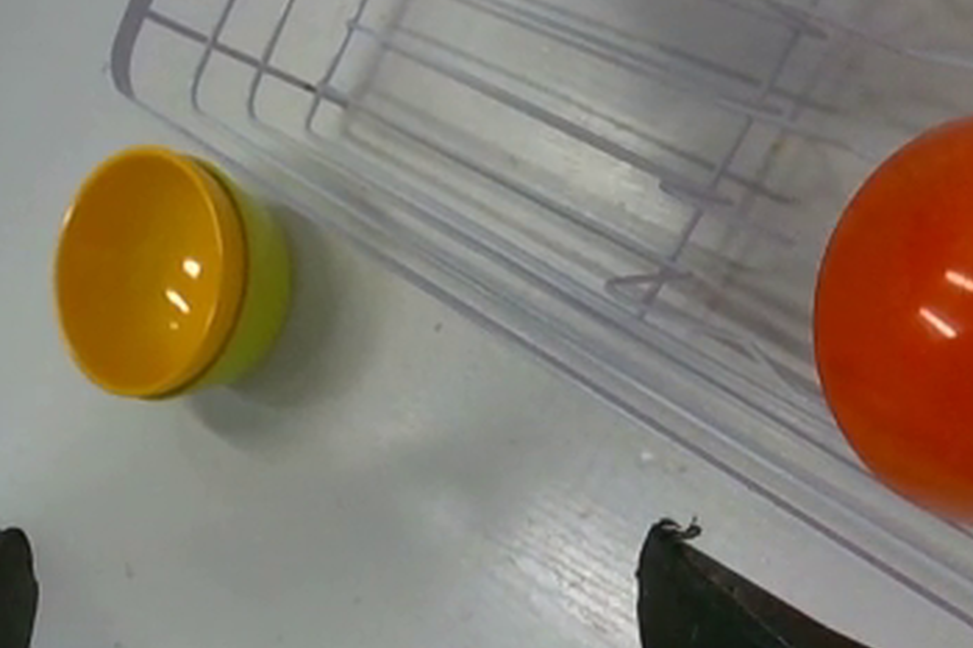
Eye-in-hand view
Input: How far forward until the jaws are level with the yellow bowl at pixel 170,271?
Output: 30.6cm
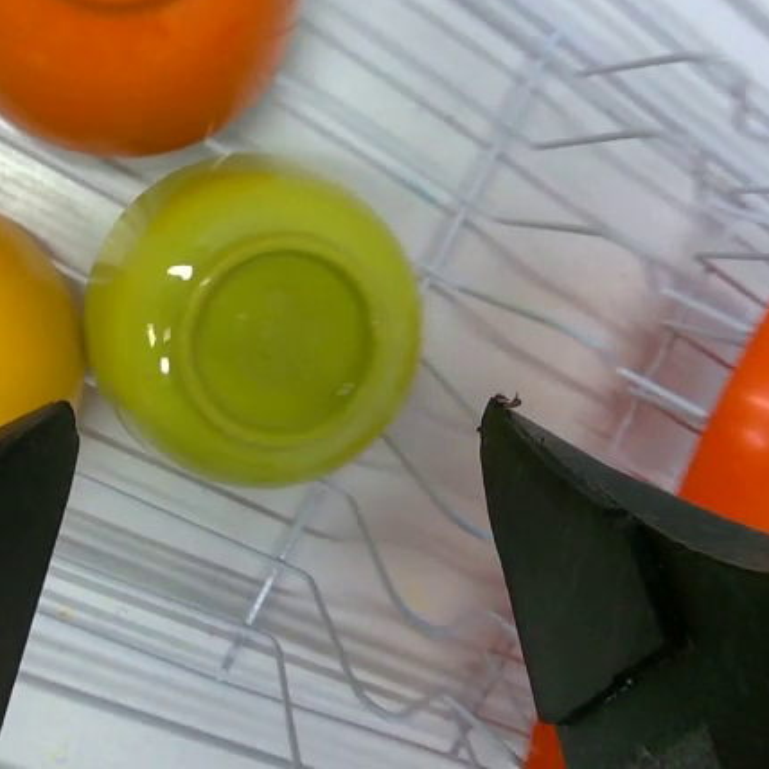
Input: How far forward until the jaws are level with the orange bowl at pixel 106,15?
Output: 9.2cm
